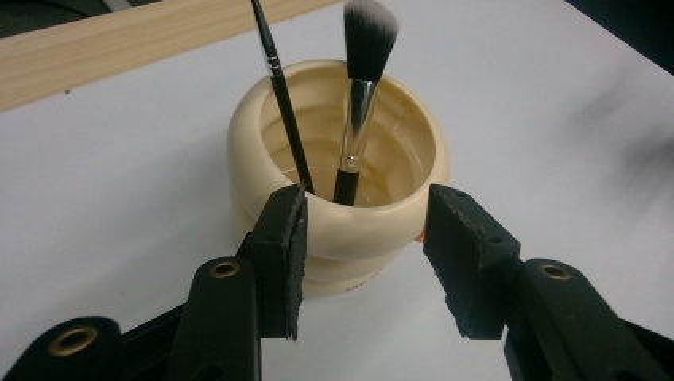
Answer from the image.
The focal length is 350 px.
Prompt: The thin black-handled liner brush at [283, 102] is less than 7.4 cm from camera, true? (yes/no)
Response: No

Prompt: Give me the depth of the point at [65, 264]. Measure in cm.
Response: Depth: 18.8 cm.

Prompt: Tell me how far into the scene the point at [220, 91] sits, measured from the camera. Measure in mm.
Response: The point at [220, 91] sits about 271 mm away.

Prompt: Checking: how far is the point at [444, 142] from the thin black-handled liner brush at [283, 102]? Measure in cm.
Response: Somewhere around 7.6 cm.

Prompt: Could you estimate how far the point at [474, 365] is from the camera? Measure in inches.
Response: About 8.3 in from the camera.

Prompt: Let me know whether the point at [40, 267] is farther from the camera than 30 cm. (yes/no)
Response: No

